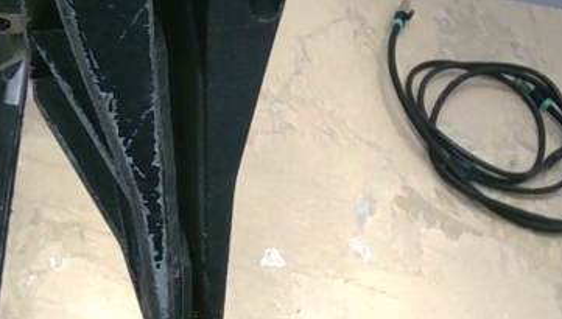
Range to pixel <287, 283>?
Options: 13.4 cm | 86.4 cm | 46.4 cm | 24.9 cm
46.4 cm
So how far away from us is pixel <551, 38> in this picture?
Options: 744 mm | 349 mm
744 mm
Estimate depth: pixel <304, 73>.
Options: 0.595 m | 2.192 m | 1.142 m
0.595 m
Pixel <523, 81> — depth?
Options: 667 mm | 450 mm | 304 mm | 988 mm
667 mm
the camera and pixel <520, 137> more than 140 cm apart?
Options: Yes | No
No
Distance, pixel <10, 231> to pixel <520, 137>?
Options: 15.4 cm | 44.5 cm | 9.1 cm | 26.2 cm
44.5 cm
